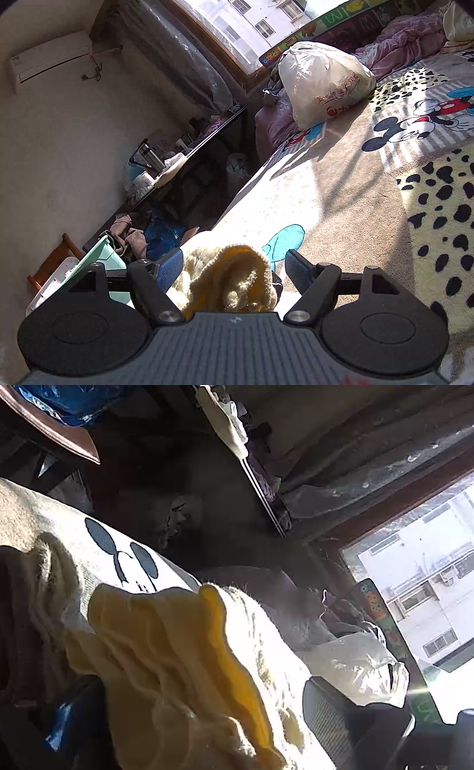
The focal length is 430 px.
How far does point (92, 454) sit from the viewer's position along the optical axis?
92.5 cm

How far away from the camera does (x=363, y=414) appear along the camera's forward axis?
1.685m

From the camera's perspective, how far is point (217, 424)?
913mm

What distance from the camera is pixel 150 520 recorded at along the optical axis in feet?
4.684

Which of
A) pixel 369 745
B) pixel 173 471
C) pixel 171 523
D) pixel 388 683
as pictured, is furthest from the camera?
pixel 173 471

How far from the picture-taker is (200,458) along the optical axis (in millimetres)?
1885

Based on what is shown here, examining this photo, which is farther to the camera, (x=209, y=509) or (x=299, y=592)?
(x=209, y=509)

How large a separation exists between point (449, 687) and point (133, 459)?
1.646 meters

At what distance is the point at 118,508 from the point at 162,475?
52.4 centimetres

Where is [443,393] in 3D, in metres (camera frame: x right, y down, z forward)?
(0.937, -0.822, 1.620)

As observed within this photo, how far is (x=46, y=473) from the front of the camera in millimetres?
967

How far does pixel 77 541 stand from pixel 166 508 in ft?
3.591

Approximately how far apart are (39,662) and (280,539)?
1.643m

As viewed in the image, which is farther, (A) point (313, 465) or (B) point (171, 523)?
(A) point (313, 465)

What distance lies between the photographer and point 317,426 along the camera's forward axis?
5.936 feet

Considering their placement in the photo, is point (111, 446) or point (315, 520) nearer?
point (111, 446)

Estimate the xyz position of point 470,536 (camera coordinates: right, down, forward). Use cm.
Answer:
(103.3, -18.3, 167.4)

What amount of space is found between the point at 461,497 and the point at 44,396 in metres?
1.695

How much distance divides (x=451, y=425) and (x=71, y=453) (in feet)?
4.925

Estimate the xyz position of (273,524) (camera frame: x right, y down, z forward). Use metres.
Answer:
(0.145, -0.211, 1.672)

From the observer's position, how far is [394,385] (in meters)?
1.743

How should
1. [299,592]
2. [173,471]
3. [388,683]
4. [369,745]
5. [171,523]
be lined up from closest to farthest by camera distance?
[369,745], [388,683], [299,592], [171,523], [173,471]

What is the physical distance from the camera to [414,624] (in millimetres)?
1677
